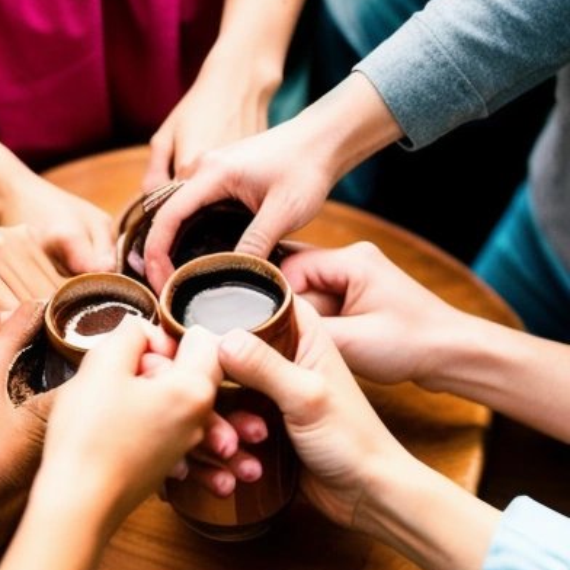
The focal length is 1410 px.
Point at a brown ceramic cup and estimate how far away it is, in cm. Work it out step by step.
Location: (277, 326)
Opposite edges: (230, 253), (245, 538)
Size in the image = sqrt((245 - 230)^2 + (538 - 253)^2) = 285 px
True size: about 17.0 cm
Distance from the camera = focal length * true size / size in the image = 1410 * 17.0 / 285 = 84.1 cm
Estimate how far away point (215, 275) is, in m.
0.84
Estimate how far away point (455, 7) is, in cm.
94.2
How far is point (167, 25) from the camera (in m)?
1.12
